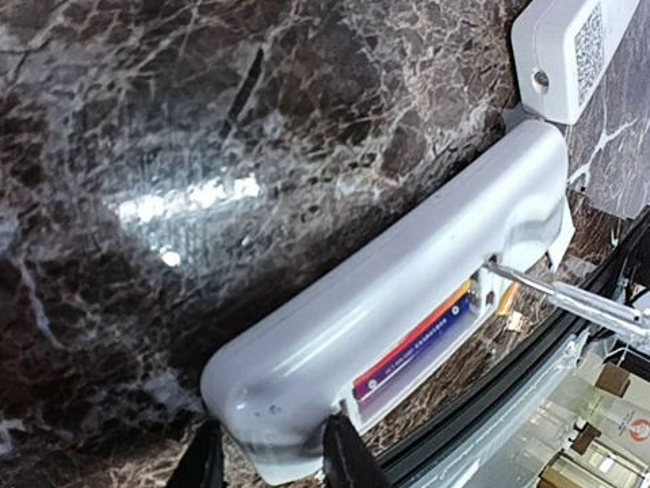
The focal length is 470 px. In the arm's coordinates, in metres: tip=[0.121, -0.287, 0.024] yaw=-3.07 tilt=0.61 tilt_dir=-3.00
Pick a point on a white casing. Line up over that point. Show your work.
White casing: pixel (283, 374)
Spot straight below the gripper: (275, 436)
Offset right in the picture ≈ 0.001 m
Offset up in the picture ≈ 0.019 m
Picture right, in the arm's axes = (cos(yaw), sin(yaw)) = (cos(-3.07), sin(-3.07)) = (-0.997, -0.072)
Picture up, in the arm's axes = (-sin(yaw), cos(yaw)) = (0.072, -0.997)
Move = offset right * picture right + offset up * picture up = 0.001 * (-0.997, -0.072) + 0.019 * (0.072, -0.997) = (0.000, -0.019) m
Target = tip + move = (0.121, -0.287) + (0.000, -0.019) = (0.121, -0.306) m
Length of the move = sqrt(0.000^2 + (-0.019)^2) = 0.019 m
Lined up to begin with (within 0.02 m)? 0.019 < 0.02, so yes
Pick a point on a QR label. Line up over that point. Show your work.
QR label: pixel (591, 38)
Spot straight below the gripper: (275, 436)
Offset right in the picture ≈ 0.119 m
Offset up in the picture ≈ 0.083 m
Picture right, in the arm's axes = (cos(yaw), sin(yaw)) = (cos(-3.07), sin(-3.07)) = (-0.997, -0.072)
Picture up, in the arm's axes = (-sin(yaw), cos(yaw)) = (0.072, -0.997)
Move = offset right * picture right + offset up * picture up = 0.119 * (-0.997, -0.072) + 0.083 * (0.072, -0.997) = (-0.113, -0.091) m
Target = tip + move = (0.121, -0.287) + (-0.113, -0.091) = (0.008, -0.378) m
Length of the move = sqrt((-0.113)^2 + (-0.091)^2) = 0.145 m
Lined up to begin with (within 0.02 m)? 0.145 >= 0.02, so no
